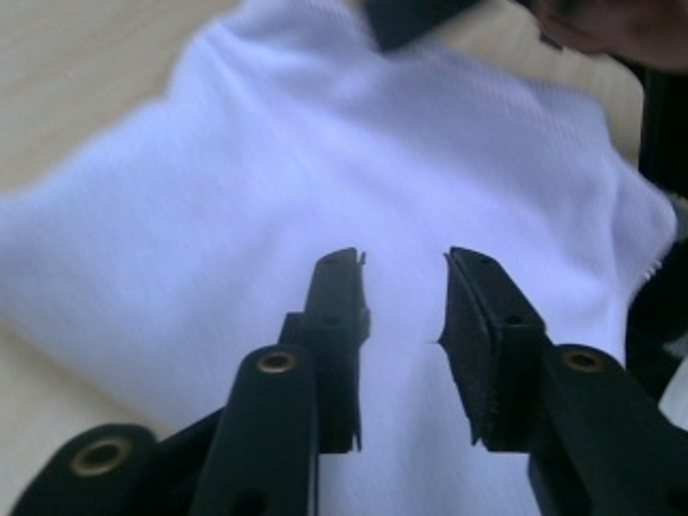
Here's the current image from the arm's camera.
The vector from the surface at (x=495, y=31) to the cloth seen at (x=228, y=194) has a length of 25.4 cm.
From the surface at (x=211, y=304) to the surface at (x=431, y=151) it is 12.5 cm.
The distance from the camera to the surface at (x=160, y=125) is 19.9 cm.
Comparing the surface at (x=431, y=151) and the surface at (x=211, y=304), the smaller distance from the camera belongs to the surface at (x=211, y=304).
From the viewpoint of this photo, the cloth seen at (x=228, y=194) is 19.6 cm away.
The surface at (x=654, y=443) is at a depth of 5.4 cm.
